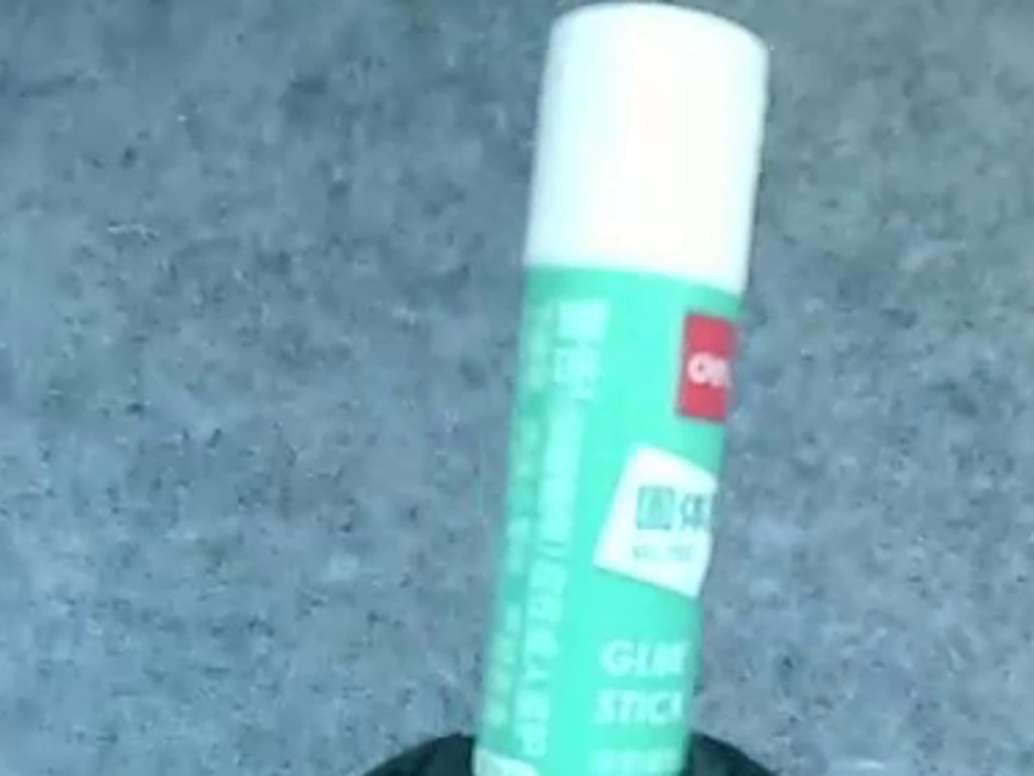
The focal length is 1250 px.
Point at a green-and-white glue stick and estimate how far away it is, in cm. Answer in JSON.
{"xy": [611, 483], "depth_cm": 11.5}
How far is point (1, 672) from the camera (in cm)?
19.7
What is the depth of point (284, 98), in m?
0.184
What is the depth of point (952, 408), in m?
0.177
